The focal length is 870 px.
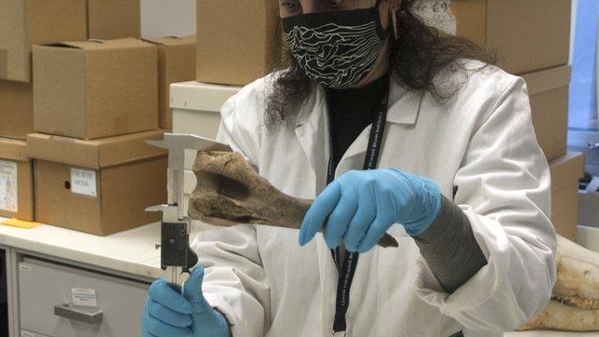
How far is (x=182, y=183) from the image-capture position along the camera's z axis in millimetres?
1125

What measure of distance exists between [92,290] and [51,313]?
0.17m

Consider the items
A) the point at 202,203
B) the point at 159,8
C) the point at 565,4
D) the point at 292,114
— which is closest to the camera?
the point at 202,203

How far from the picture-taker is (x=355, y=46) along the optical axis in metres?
1.30

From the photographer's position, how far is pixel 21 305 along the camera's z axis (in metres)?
2.37

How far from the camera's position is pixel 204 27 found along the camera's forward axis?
223 cm

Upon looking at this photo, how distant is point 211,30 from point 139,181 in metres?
0.51

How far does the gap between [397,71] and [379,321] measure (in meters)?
0.38

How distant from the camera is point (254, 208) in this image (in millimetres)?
1090

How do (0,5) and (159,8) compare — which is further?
(159,8)

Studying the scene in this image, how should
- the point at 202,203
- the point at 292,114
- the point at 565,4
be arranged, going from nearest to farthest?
the point at 202,203 → the point at 292,114 → the point at 565,4

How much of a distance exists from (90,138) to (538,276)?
1503 millimetres

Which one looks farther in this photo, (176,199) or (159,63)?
(159,63)

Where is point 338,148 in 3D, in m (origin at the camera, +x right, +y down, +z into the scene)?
(0.06, -0.03, 1.35)

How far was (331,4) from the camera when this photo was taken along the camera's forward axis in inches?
50.3

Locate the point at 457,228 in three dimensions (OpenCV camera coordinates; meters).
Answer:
(0.19, 0.07, 1.06)

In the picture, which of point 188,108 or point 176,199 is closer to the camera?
point 176,199

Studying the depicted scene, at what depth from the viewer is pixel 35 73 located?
7.88 ft

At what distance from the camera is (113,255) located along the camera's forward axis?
7.14ft

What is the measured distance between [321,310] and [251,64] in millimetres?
1028

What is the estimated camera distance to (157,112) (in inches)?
99.5

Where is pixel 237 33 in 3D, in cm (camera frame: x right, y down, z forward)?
(-15, -34, 218)

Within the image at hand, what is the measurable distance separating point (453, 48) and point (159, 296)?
0.59m
